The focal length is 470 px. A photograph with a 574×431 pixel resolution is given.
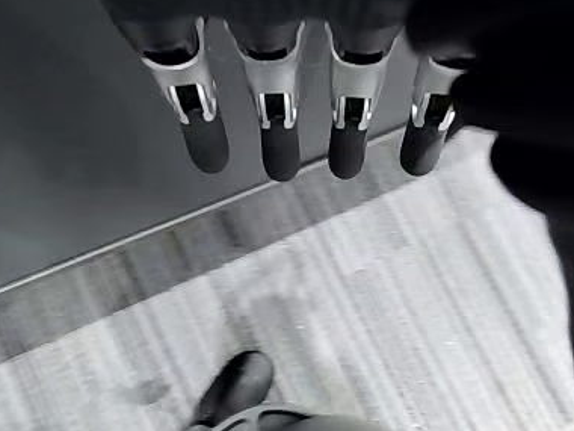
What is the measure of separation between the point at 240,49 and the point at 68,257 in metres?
0.211

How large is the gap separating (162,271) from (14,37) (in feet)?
1.640

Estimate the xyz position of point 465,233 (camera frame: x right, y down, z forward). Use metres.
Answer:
(0.268, 0.026, 0.692)

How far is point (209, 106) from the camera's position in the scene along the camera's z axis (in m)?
0.142

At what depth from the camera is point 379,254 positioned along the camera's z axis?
664 mm

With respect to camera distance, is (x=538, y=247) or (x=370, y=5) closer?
(x=370, y=5)

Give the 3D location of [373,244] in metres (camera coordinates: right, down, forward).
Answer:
(0.123, 0.040, 0.668)

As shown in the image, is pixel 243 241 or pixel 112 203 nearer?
pixel 112 203

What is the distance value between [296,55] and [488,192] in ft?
2.133

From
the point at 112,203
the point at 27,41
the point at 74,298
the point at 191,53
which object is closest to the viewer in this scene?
the point at 191,53

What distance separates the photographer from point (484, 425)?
1.976 feet

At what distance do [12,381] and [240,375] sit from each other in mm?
255

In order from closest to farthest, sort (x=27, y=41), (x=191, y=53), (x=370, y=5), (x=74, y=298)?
(x=370, y=5)
(x=191, y=53)
(x=27, y=41)
(x=74, y=298)

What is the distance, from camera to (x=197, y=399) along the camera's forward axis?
0.576 meters

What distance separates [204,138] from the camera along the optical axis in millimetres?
150

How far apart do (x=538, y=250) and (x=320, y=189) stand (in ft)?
1.158

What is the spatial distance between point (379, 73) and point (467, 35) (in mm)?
74

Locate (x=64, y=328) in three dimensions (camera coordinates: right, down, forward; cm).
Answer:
(-26.4, 13.7, 58.8)

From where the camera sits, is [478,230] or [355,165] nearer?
[355,165]

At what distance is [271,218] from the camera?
662 mm

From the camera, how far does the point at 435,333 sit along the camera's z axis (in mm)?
636

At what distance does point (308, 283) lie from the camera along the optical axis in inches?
25.13

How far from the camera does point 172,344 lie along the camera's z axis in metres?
0.594
